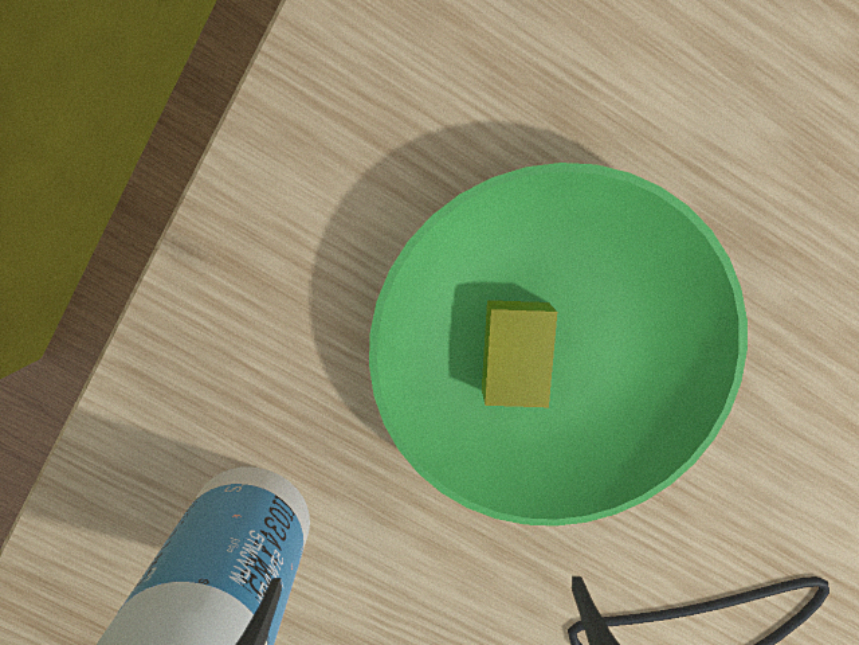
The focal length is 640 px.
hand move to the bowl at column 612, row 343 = 76 millimetres right; 26 millimetres up; 116 millimetres forward.
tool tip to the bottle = 93 millimetres.
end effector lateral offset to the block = 35 millimetres right.
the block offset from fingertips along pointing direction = 99 millimetres.
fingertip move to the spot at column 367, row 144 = 22 millimetres left; 104 millimetres up; 119 millimetres forward.
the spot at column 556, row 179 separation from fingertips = 140 millimetres.
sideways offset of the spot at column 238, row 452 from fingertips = 81 millimetres left.
